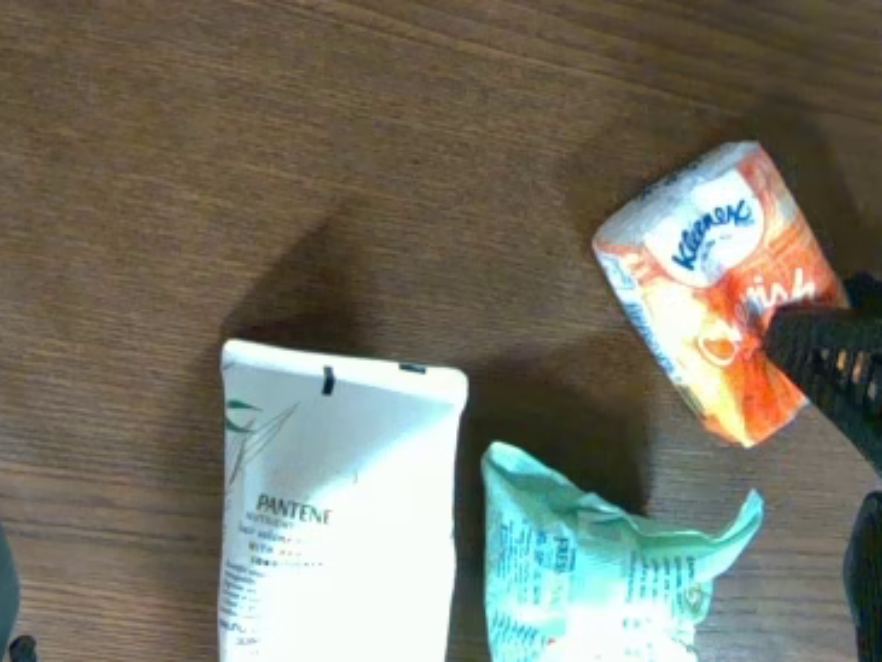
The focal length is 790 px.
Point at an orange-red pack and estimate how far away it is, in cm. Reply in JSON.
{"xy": [709, 254], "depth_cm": 21.5}
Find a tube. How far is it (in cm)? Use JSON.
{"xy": [339, 421], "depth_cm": 20.5}
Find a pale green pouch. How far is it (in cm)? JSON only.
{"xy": [600, 576], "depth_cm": 20.4}
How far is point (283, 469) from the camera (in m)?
0.205
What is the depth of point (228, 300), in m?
0.229
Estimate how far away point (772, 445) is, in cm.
25.3
